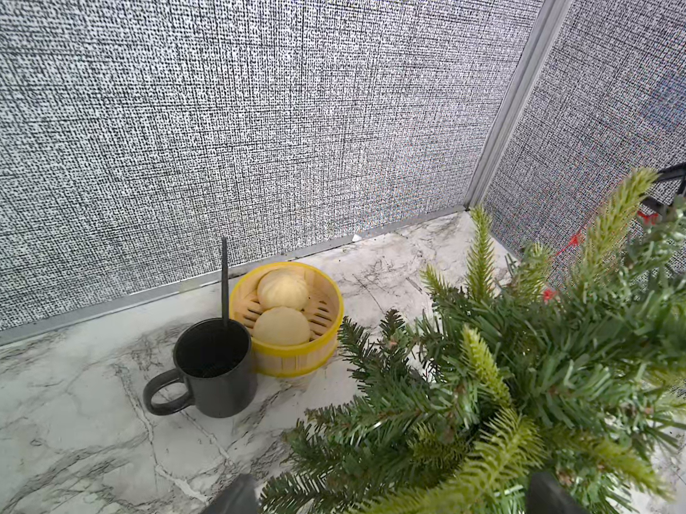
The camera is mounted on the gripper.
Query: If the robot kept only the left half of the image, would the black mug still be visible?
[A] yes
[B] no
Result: A
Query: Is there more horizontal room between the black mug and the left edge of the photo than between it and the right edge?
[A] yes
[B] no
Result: B
